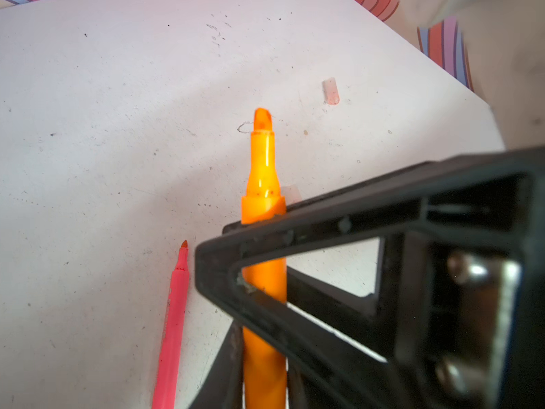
(1) How far sideways must you move the gripper to be aligned with the loose cap located at [331, 91]? I need it in mm.
Solution: Right by 99 mm.
(2) To line the tool tip up with the loose cap located at [331, 91], do you move up or down in the image?
Solution: Up.
(3) How far ahead, along the approach direction, is the loose cap located at [331, 91] from the gripper fingers? I need it in mm.
Solution: 296 mm.
